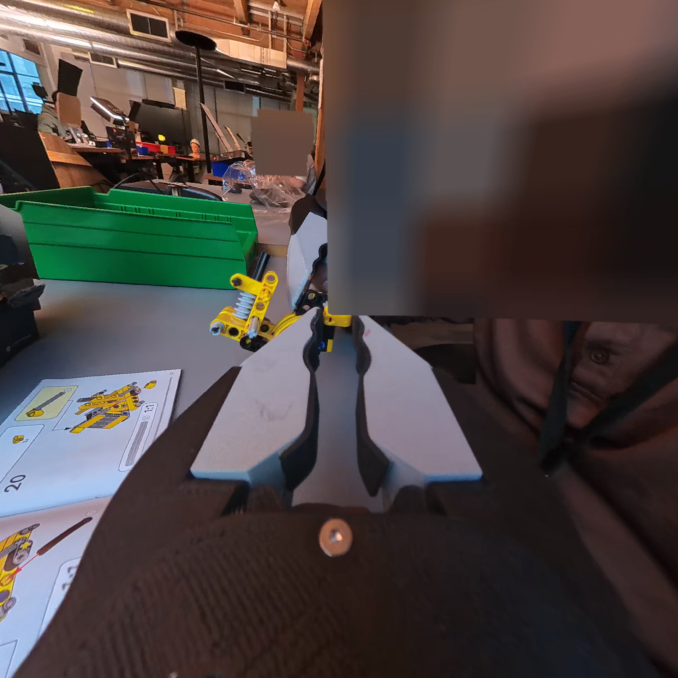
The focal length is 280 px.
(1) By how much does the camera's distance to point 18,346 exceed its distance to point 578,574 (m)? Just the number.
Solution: 0.210
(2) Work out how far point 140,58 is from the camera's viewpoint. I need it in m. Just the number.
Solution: 4.897
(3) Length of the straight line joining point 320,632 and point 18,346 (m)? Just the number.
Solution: 0.364
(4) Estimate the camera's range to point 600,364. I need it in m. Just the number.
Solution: 0.204
